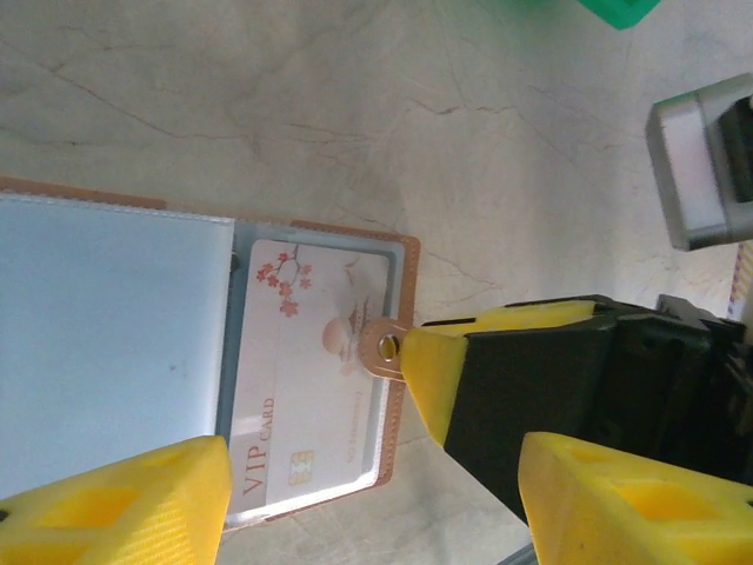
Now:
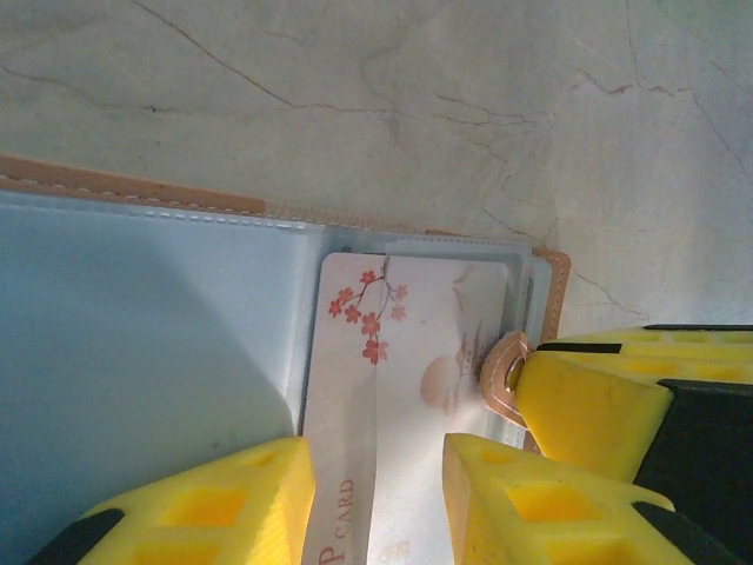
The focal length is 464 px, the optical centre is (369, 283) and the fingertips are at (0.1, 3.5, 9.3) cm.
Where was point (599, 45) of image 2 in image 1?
[425, 79]
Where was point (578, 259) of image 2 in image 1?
[427, 241]
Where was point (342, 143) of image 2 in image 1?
[216, 160]
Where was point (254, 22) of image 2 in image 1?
[142, 83]
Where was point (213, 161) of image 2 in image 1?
[119, 177]
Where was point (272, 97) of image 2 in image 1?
[160, 131]
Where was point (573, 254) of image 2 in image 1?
[422, 237]
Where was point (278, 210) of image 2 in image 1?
[176, 207]
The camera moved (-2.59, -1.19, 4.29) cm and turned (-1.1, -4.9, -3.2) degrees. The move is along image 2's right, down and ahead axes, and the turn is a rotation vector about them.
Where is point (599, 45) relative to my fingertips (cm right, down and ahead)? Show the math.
Same point in image 1: (425, 79)
Lens distortion: small
With the camera's turn undone = (425, 79) rotated by (1.1, 4.9, 3.2) degrees = (478, 70)
Parallax in x = 478 - 599 = -121 px
Pixels from centre = 478 - 369 = 109 px
Depth = (focal length * move right - pixels from centre * move ahead) / parallax = (464 * (-2.59) - 109 * 4.29) / (-121) = (-1201.76 - 467.61) / (-121) = -1669.37 / (-121) = 13.8 cm
Right of the camera = (x - centre x) * depth / focal length = (599 - 369) * 13.8 / 464 = 6.8 cm
Down from the camera = (y - centre y) * depth / focal length = (45 - 283) * 13.8 / 464 = -7.1 cm
Offset = (right, down, depth) - fingertips = (6.8, -7.1, 13.8) - (0.1, 3.5, 9.3) = (6.7, -10.6, 4.5) cm
Would the fingertips close on that exact spot? no
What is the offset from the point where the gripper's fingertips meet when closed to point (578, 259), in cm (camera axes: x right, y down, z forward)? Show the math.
Same point in image 1: (427, 241)
Lens distortion: small
With the camera's turn undone = (427, 241) rotated by (1.1, 4.9, 3.2) degrees = (471, 236)
Parallax in x = 471 - 578 = -107 px
Pixels from centre = 471 - 369 = 102 px
Depth = (focal length * move right - pixels from centre * move ahead) / parallax = (464 * (-2.59) - 102 * 4.29) / (-107) = (-1201.76 - 437.58) / (-107) = -1639.34 / (-107) = 15.3 cm
Right of the camera = (x - centre x) * depth / focal length = (578 - 369) * 15.3 / 464 = 6.9 cm
Down from the camera = (y - centre y) * depth / focal length = (259 - 283) * 15.3 / 464 = -0.8 cm
Offset = (right, down, depth) - fingertips = (6.9, -0.8, 15.3) - (0.1, 3.5, 9.3) = (6.8, -4.3, 6.0) cm
Would the fingertips close on that exact spot? no
